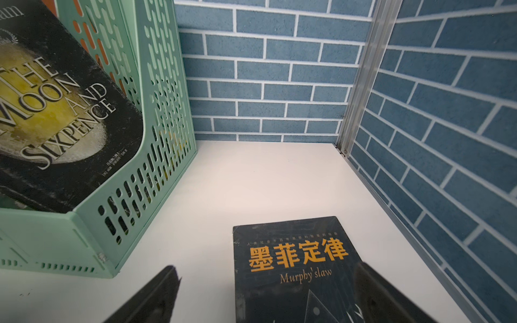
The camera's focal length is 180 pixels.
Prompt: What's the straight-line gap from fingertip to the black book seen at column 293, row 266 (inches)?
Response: 5.1

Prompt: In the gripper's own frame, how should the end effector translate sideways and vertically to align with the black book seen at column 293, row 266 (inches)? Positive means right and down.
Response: (1.4, 3.8)

